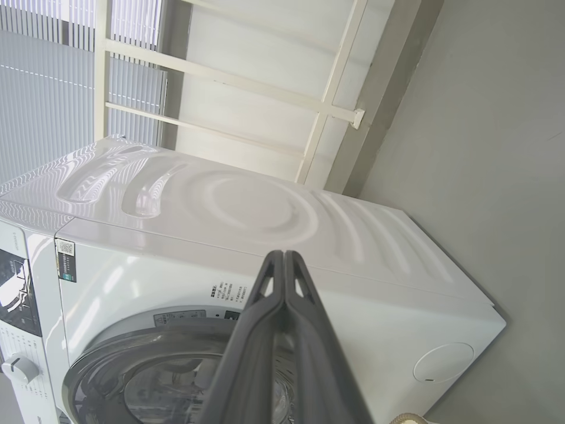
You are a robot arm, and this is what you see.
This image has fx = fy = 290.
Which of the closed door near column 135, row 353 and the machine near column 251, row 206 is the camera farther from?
the machine
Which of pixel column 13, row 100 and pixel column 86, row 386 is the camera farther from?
pixel column 13, row 100
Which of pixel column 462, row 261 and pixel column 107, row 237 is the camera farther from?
pixel column 462, row 261
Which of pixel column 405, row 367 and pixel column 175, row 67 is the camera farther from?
pixel column 175, row 67
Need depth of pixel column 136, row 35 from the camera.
approximately 93.3 cm
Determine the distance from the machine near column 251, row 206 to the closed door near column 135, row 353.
approximately 27.9 cm
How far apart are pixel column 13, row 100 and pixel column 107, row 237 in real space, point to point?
approximately 108.9 cm
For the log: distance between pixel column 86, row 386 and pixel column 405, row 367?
approximately 47.8 cm
